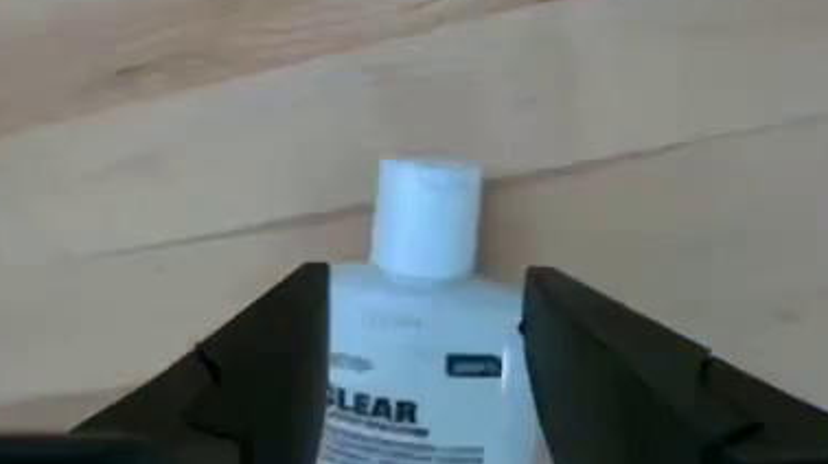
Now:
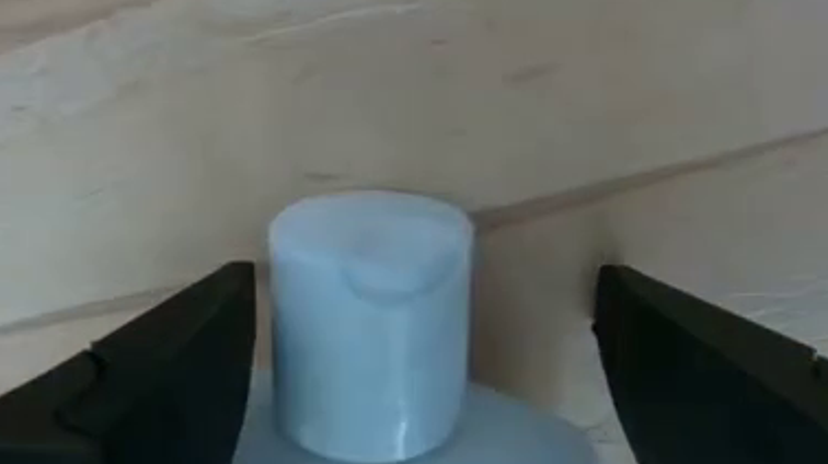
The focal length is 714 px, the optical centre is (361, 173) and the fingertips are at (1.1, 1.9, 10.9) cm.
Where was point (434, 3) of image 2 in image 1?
[480, 65]
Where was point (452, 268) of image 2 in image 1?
[471, 186]
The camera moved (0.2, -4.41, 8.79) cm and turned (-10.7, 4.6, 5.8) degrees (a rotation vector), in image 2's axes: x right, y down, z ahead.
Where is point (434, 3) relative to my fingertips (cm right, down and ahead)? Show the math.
Match in image 1: (480, 65)
Lens distortion: small
With the camera's turn undone = (480, 65) rotated by (10.7, -4.6, -5.8) degrees = (407, -84)
Shift in y = -84 - 3 = -87 px
Pixels from centre = -84 - 173 = -257 px
Depth = (focal length * move down - pixels from centre * move ahead) / shift = (714 * (-4.41) - (-257) * 8.79) / (-87) = (-3148.74 - (-2259.03)) / (-87) = -889.71 / (-87) = 10.2 cm
Right of the camera = (x - centre x) * depth / focal length = (434 - 361) * 10.2 / 714 = 1.0 cm
Down from the camera = (y - centre y) * depth / focal length = (3 - 173) * 10.2 / 714 = -2.4 cm
Offset = (right, down, depth) - fingertips = (1.0, -2.4, 10.2) - (1.1, 1.9, 10.9) = (-0.1, -4.3, -0.7) cm
Would closing now pinch that exact spot? no
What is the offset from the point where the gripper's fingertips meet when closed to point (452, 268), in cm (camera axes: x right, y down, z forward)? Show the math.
Match in image 1: (471, 186)
Lens distortion: small
With the camera's turn undone = (471, 186) rotated by (10.7, -4.6, -5.8) degrees = (408, 44)
Shift in y = 44 - 268 = -224 px
Pixels from centre = 44 - 173 = -129 px
Depth = (focal length * move down - pixels from centre * move ahead) / shift = (714 * (-4.41) - (-129) * 8.79) / (-224) = (-3148.74 - (-1133.91)) / (-224) = -2014.83 / (-224) = 9.0 cm
Right of the camera = (x - centre x) * depth / focal length = (452 - 361) * 9.0 / 714 = 1.1 cm
Down from the camera = (y - centre y) * depth / focal length = (268 - 173) * 9.0 / 714 = 1.2 cm
Offset = (right, down, depth) - fingertips = (1.1, 1.2, 9.0) - (1.1, 1.9, 10.9) = (0.0, -0.7, -1.9) cm
Would closing now pinch that exact spot? maybe
